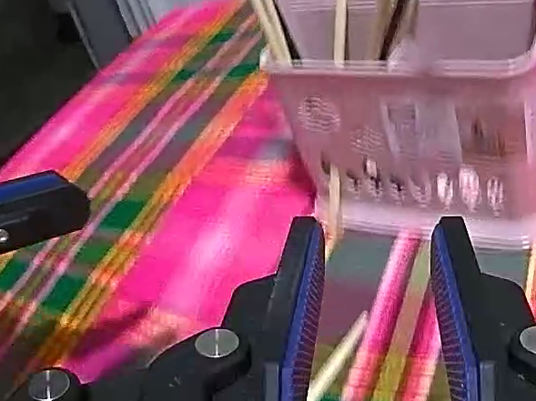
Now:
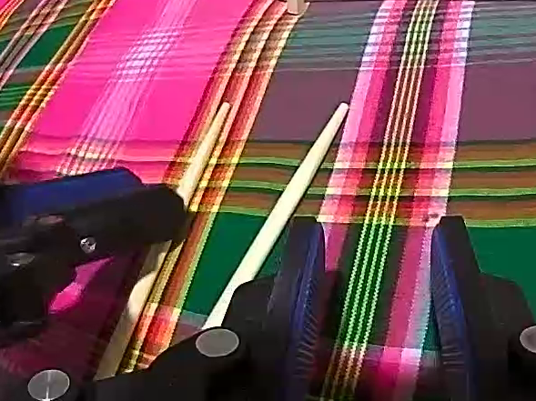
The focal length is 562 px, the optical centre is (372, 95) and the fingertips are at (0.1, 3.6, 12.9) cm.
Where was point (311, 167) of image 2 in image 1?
[339, 360]
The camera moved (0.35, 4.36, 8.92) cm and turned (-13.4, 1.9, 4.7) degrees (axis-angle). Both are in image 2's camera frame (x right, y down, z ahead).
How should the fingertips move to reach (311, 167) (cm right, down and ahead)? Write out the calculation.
Match in image 1: (339, 360)
Lens distortion: too large to triangulate
Estimated depth ~ 18.2 cm
Right of the camera = (x - centre x) * depth / focal length = (311 - 372) * 18.2 / 562 = -2.0 cm
Down from the camera = (y - centre y) * depth / focal length = (167 - 95) * 18.2 / 562 = 2.3 cm
Offset = (right, down, depth) - fingertips = (-2.0, 2.3, 18.2) - (0.1, 3.6, 12.9) = (-2.1, -1.3, 5.3) cm
If I closed now, would that point be between the fingertips? no
